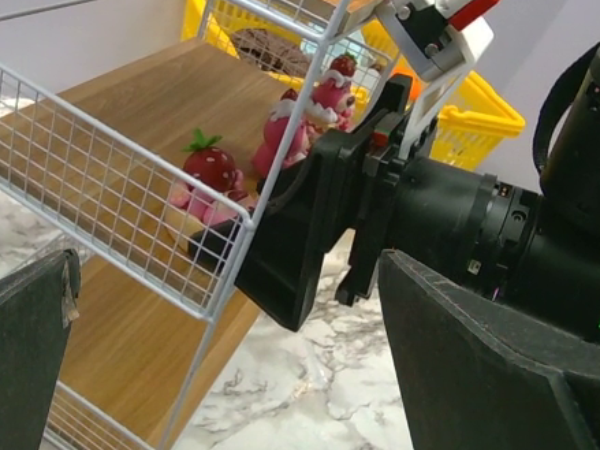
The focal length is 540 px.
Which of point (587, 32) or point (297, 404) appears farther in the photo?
point (587, 32)

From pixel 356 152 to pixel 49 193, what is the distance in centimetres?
18.9

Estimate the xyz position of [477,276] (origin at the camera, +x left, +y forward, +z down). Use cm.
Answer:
(-7.8, 24.6, 2.3)

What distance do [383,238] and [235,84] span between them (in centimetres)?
29.7

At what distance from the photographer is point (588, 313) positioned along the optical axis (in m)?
0.235

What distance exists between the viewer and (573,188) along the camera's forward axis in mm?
212

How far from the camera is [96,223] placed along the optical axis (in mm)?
299

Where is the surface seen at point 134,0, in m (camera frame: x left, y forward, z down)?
(0.241, 0.743, -0.326)

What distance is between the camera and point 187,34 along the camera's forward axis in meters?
0.747

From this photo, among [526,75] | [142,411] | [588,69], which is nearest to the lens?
[588,69]

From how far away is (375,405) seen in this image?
61.0cm

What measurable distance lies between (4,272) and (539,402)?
1.891 ft

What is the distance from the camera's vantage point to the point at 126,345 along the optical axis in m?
0.520

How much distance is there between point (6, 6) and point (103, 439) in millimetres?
585

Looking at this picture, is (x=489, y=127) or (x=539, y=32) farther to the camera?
(x=539, y=32)

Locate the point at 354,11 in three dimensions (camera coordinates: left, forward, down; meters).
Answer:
(-0.021, 0.204, -0.082)

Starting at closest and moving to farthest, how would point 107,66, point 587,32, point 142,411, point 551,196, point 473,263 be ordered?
point 551,196
point 473,263
point 142,411
point 107,66
point 587,32

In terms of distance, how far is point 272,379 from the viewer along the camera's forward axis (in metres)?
0.578

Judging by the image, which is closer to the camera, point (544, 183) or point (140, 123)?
point (544, 183)

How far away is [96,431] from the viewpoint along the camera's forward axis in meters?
0.448

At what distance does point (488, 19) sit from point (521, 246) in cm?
91.4

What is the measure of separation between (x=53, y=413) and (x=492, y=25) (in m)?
0.983

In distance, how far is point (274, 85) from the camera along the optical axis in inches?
20.38
